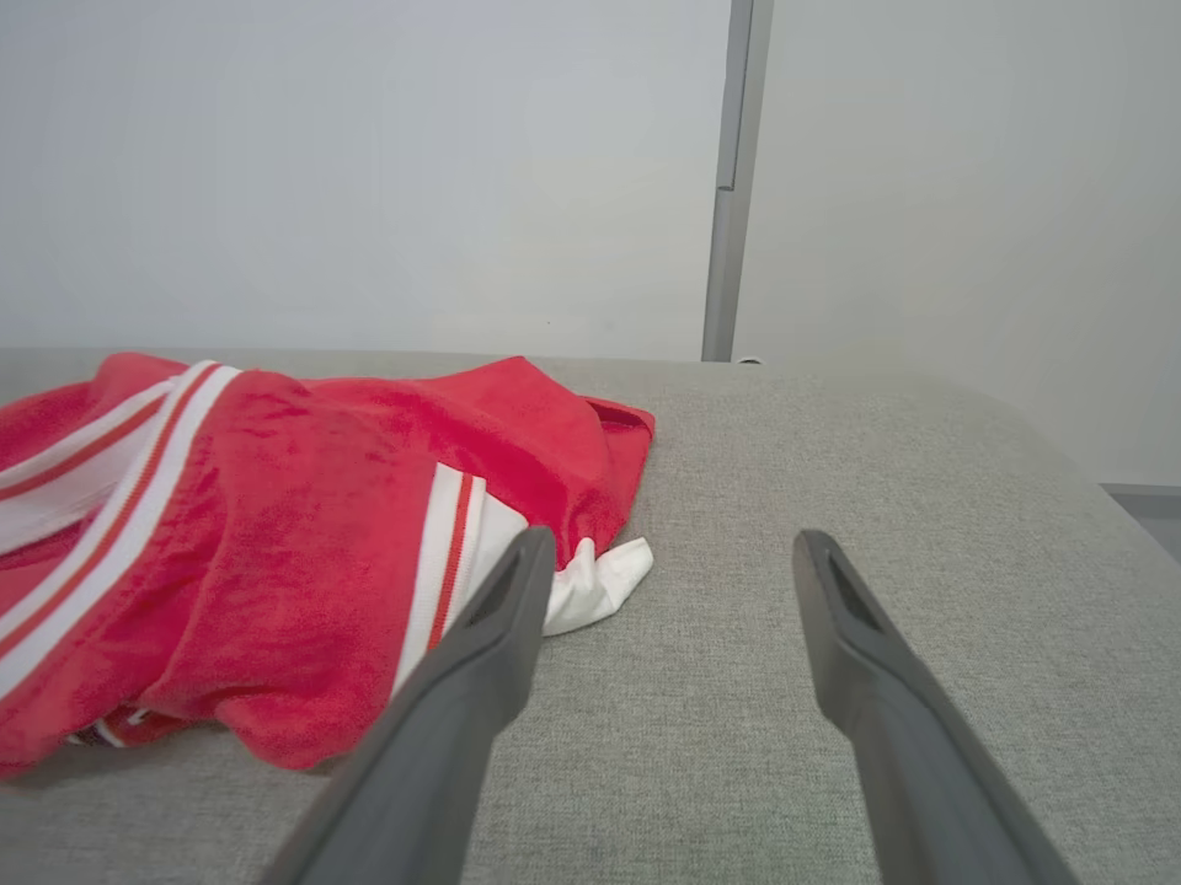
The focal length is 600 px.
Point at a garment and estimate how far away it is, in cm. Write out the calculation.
Location: (288, 515)
Edge pixels: (267, 371), (267, 760)
Span in the image = 760 - 371 = 389 px
Actual span ~ 10.7 cm
Distance from the camera = focal length * actual span / span in the image = 600 * 10.7 / 389 = 16.5 cm
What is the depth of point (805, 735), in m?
0.195
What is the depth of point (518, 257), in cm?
56.4
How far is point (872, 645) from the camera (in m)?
0.078
